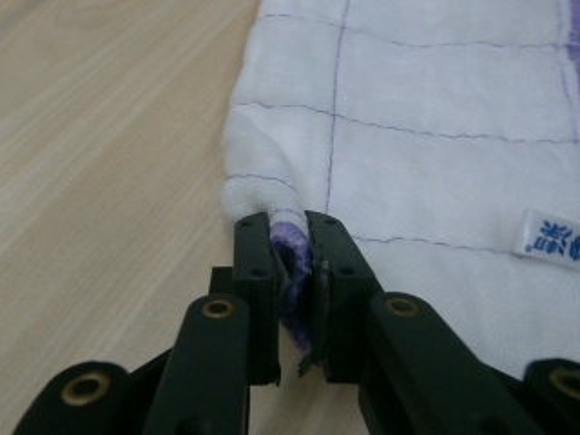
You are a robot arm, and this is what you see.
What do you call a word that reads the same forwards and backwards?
A palindrome
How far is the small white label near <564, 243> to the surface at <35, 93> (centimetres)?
19.5
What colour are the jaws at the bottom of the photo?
Black
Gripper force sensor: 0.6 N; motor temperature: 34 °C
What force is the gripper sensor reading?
0.6 N
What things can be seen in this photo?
A stitched cloth with a small label, a two-jawed gripper and a wood-grain surface.
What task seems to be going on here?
The gripper is pinching the corner of a cloth, perhaps to fold or move it.
